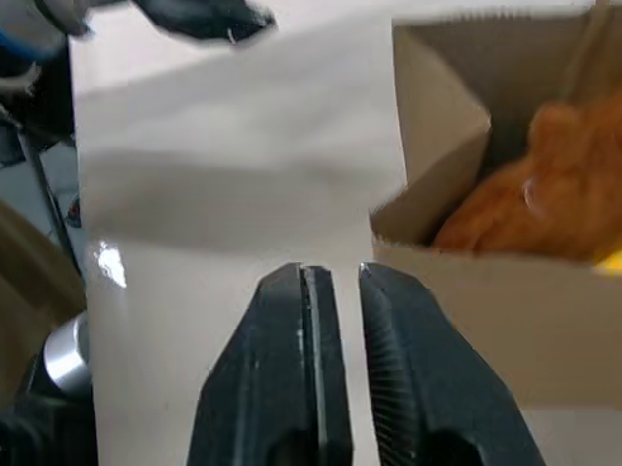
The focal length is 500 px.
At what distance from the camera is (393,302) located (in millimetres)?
78

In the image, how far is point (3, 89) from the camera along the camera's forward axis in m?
0.33

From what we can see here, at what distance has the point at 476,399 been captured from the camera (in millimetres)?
63

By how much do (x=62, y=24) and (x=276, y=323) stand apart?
30.5 cm

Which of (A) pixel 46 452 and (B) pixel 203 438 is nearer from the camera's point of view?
(B) pixel 203 438

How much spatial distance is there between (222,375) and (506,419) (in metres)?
0.04

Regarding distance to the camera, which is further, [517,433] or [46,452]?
[46,452]

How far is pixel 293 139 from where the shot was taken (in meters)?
0.34

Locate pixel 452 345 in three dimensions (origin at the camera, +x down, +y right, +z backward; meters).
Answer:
(0.016, 0.020, -0.071)

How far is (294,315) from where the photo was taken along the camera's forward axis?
0.242 ft

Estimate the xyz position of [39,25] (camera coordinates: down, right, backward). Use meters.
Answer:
(-0.131, -0.172, -0.303)

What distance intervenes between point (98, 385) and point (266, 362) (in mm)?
237

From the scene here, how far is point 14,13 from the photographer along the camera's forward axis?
0.29 meters

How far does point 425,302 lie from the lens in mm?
78

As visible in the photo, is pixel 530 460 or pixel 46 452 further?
pixel 46 452

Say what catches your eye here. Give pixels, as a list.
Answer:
- brown-orange monkey (575, 182)

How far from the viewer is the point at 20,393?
1.316 feet

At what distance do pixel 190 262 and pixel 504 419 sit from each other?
0.26 meters
